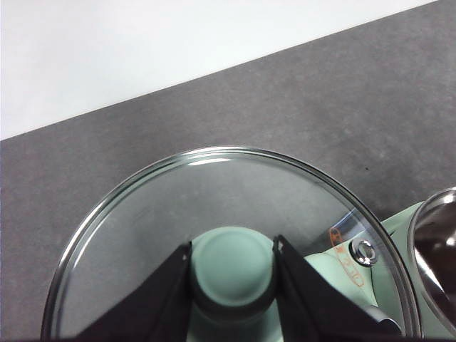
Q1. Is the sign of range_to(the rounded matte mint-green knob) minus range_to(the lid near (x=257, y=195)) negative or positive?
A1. negative

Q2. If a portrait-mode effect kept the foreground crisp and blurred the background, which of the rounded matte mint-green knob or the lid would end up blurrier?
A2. the lid

